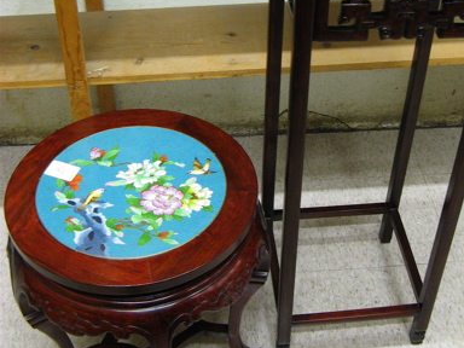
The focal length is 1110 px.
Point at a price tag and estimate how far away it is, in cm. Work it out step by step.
Pixel: (62, 170)
Edge pixels: (46, 169), (77, 172)
Apparent size = √((77 − 46)² + (172 − 169)²) = 31 px
Physical size ≈ 5.1 cm
Distance = focal length × physical size / apparent size = 1110 × 5.1 / 31 = 182.6 cm
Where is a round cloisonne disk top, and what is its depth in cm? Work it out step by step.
Pixel: (131, 192)
Edge pixels: (36, 204), (225, 180)
Apparent size = √((225 − 36)² + (204 − 180)²) = 191 px
Physical size ≈ 30.3 cm
Distance = focal length × physical size / apparent size = 1110 × 30.3 / 191 = 176.1 cm
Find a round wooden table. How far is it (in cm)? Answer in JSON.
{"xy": [135, 245], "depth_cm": 169.4}
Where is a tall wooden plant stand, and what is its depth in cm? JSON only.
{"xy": [418, 5], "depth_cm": 160.4}
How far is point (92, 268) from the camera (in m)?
1.666
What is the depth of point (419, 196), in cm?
242.3
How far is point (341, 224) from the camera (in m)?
2.345
